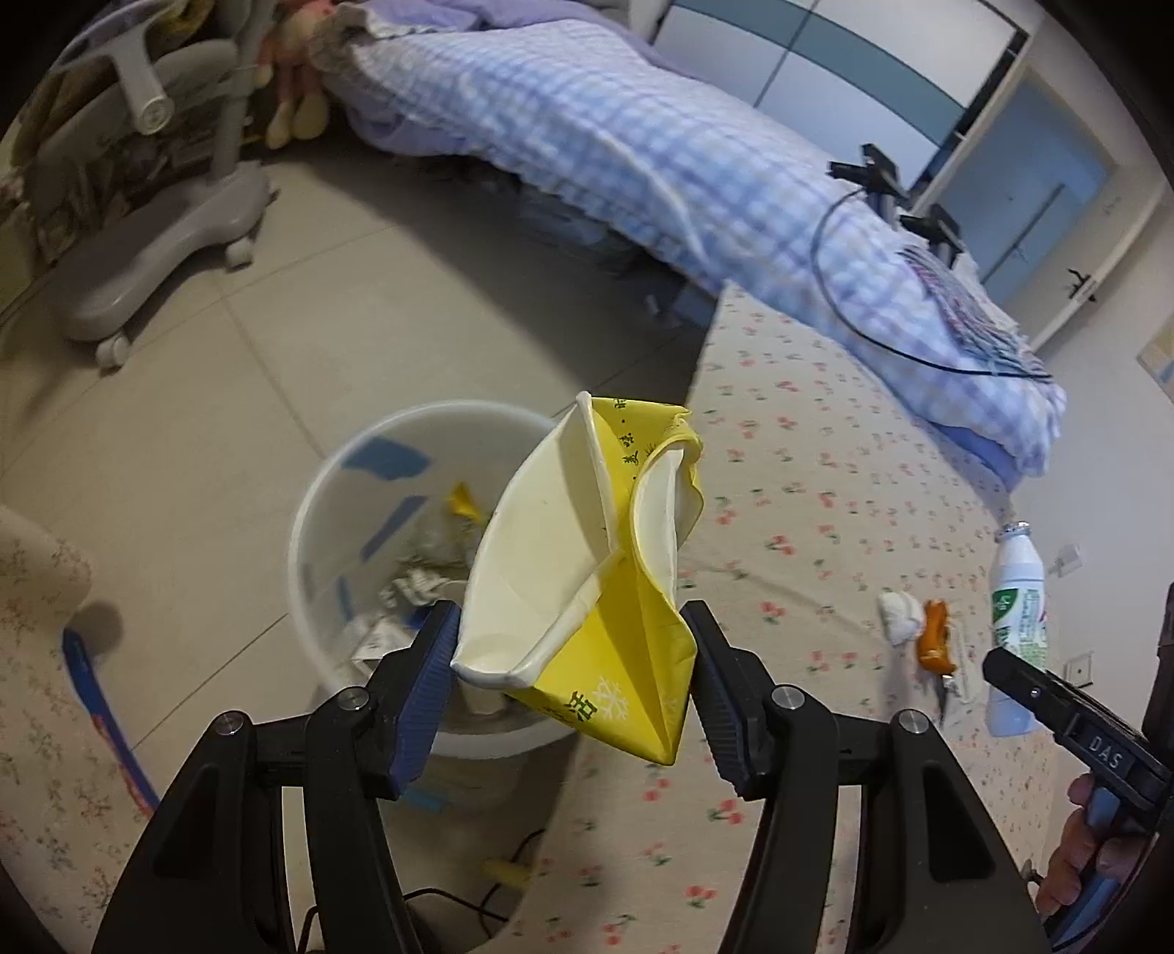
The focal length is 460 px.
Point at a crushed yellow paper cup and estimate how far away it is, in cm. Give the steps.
Location: (588, 573)
Endpoints: (477, 549), (676, 587)
Size in the image = √((676 − 477)² + (587 − 549)²) = 203 px
Physical size ≈ 4.4 cm
Distance from the camera = focal length × physical size / size in the image = 460 × 4.4 / 203 = 10.0 cm
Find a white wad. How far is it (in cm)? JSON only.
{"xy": [899, 613], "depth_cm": 24.1}
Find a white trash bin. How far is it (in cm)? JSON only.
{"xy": [323, 514], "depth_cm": 21.2}
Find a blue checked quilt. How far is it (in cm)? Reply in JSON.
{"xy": [661, 155], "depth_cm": 45.8}
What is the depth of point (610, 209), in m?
0.546
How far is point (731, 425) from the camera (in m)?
0.301
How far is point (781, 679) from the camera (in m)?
0.212
